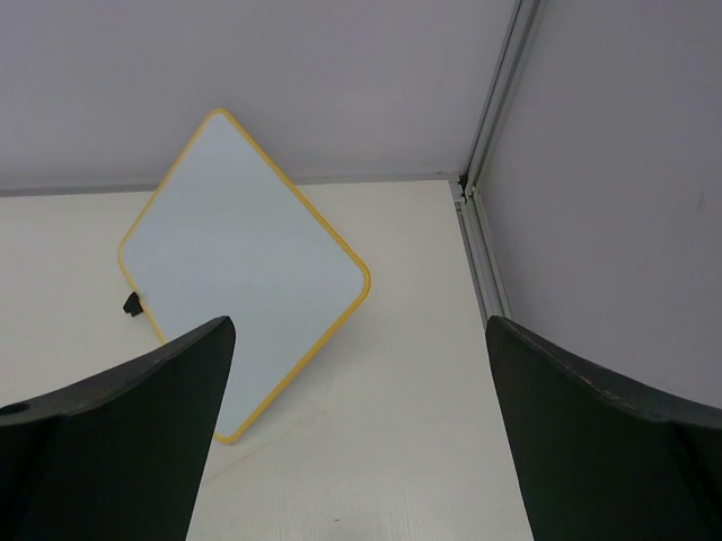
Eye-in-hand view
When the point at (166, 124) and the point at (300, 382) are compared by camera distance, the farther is the point at (166, 124).
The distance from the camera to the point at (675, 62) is 358 millimeters.
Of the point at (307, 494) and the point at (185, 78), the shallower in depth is the point at (307, 494).
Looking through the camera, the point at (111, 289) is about 651 millimeters away.
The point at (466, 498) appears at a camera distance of 515 millimeters.
